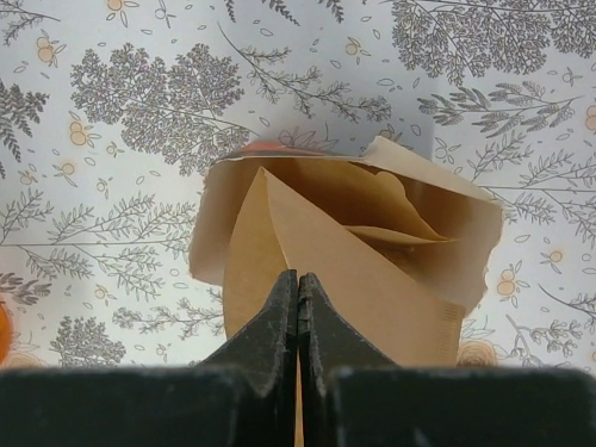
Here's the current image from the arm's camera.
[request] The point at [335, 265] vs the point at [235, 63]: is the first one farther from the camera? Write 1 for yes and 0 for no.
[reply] 0
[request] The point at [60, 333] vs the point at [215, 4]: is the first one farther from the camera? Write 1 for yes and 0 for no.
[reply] 1
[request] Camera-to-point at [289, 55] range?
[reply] 31.9 centimeters
